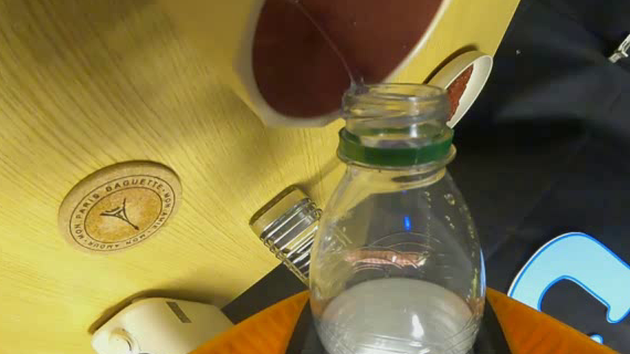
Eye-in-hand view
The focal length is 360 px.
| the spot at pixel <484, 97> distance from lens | 773 millimeters |
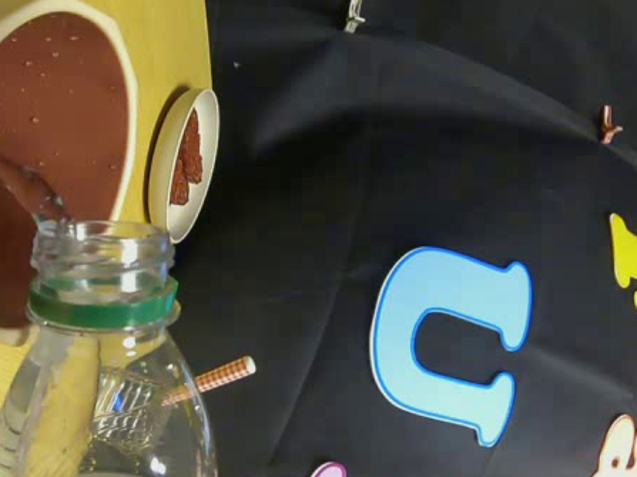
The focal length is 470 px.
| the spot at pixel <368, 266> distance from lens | 743 millimeters |
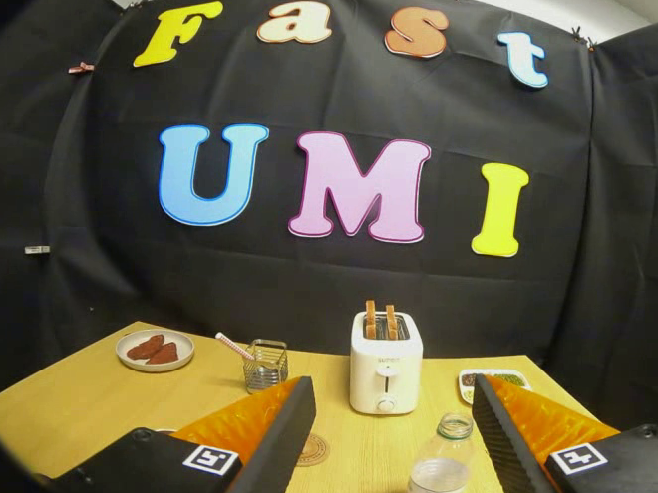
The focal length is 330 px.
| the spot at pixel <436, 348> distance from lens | 851 millimeters |
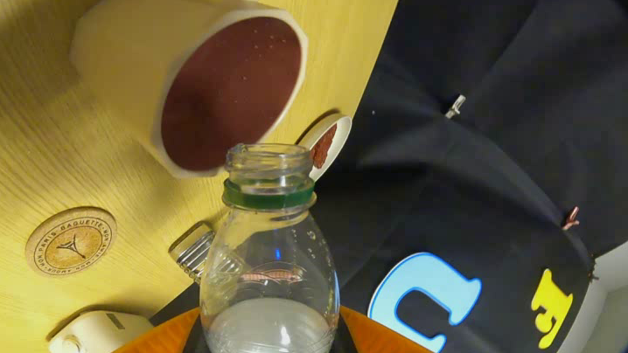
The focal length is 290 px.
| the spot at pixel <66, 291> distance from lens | 189 millimeters |
